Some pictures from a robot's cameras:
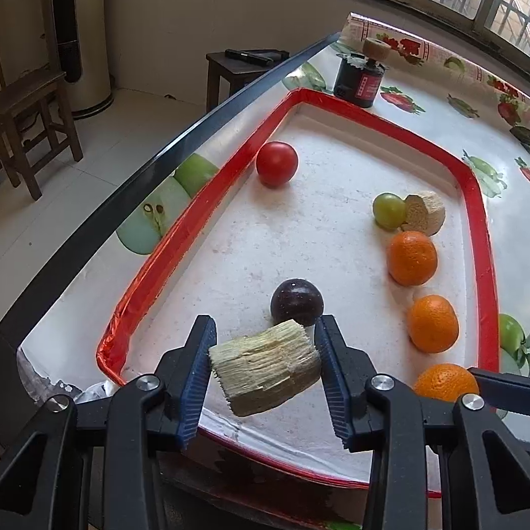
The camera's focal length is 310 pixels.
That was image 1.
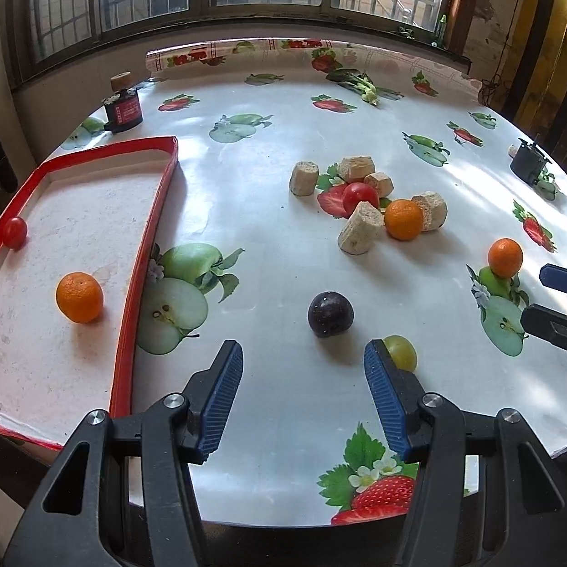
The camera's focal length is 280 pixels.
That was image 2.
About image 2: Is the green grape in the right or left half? right
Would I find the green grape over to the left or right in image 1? right
